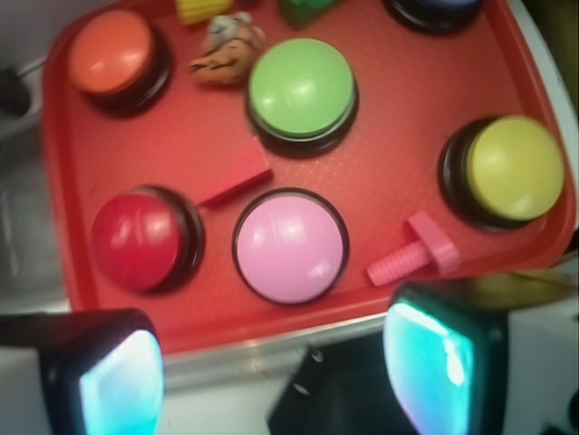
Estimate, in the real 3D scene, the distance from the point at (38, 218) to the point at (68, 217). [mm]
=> Roughly 42 millimetres.
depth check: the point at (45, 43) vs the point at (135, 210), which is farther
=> The farther one is the point at (45, 43).
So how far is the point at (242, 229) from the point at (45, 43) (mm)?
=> 262 millimetres
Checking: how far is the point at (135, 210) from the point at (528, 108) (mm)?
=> approx 314 millimetres
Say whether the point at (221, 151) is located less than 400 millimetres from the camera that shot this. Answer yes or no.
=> Yes
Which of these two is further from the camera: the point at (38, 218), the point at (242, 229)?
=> Farther: the point at (38, 218)
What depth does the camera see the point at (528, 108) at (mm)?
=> Depth: 222 millimetres.
